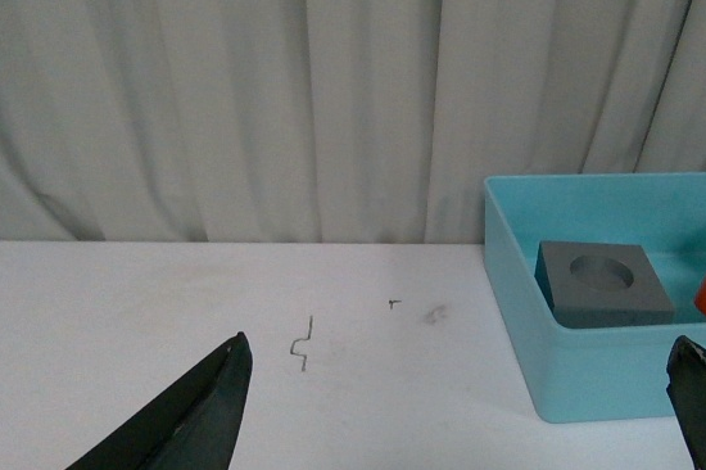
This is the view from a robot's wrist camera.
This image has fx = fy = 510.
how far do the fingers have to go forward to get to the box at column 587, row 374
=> Around 7.2in to go.
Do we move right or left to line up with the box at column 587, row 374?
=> Going by the photo, right.
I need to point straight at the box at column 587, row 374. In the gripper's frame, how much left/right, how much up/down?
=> It's 4.7in right and 7.6in down in the gripper's frame.
